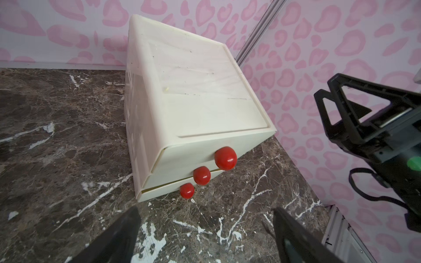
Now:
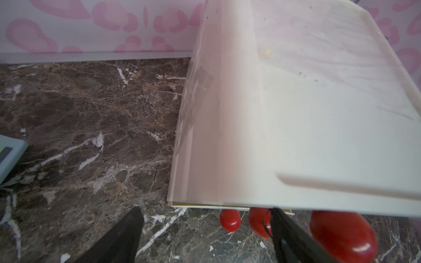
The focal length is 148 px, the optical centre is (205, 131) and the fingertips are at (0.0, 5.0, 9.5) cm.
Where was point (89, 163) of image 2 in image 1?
[39, 144]
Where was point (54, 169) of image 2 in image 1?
[5, 148]
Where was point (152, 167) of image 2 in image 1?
[99, 147]
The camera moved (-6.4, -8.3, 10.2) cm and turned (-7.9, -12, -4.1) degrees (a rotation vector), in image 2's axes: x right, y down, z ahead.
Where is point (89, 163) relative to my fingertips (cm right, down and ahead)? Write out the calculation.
Same point in image 1: (39, 144)
Lens distortion: small
Corrected for the turn = (39, 144) rotated by (7.9, 12, 4.1) degrees = (96, 114)
Disparity in y = 114 - 163 = -49 px
Pixels from centre = 114 - 131 = -17 px
Depth = (focal length * move down - pixels from centre * move ahead) / disparity = (148 * (-8.3) - (-17) * 10.2) / (-49) = (-1228.4 - (-173.4)) / (-49) = -1055 / (-49) = 21.5 cm
Right of the camera ≈ -16.9 cm
Down from the camera ≈ 4.4 cm
From the fingertips = (right, down, depth) - fingertips = (-16.9, 4.4, 21.5) - (0.0, 5.0, 9.5) = (-16.9, -0.6, 12.0) cm
If I closed now, would that point be between the fingertips? no
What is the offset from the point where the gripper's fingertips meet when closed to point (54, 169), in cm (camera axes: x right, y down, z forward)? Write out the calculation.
Same point in image 1: (5, 148)
Lens distortion: small
Corrected for the turn = (5, 148) rotated by (7.9, 12, 4.1) degrees = (74, 116)
Disparity in y = 116 - 169 = -53 px
Pixels from centre = 116 - 131 = -15 px
Depth = (focal length * move down - pixels from centre * move ahead) / disparity = (148 * (-8.3) - (-15) * 10.2) / (-53) = (-1228.4 - (-153)) / (-53) = -1075.4 / (-53) = 20.3 cm
Right of the camera ≈ -20.8 cm
Down from the camera ≈ 5.0 cm
From the fingertips = (right, down, depth) - fingertips = (-20.8, 5.0, 20.3) - (0.0, 5.0, 9.5) = (-20.8, 0.0, 10.8) cm
If I closed now, would that point be between the fingertips? no
